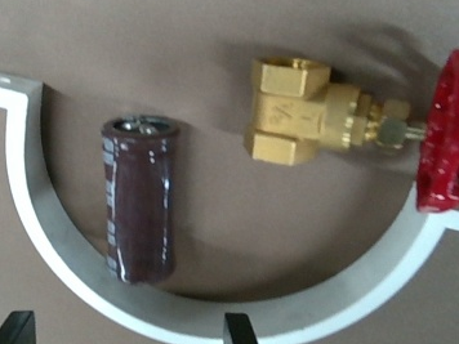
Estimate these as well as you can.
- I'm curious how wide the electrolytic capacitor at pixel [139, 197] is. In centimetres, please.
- Something like 2.6 cm.
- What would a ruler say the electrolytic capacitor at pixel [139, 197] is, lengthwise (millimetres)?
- 66 mm end to end.
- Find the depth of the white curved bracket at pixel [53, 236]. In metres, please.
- I'd estimate 0.205 m.
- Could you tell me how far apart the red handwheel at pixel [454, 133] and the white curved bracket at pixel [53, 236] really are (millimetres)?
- Somewhere around 147 mm.
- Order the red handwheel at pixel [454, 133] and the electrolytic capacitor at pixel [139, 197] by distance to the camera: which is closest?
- Should be the red handwheel.
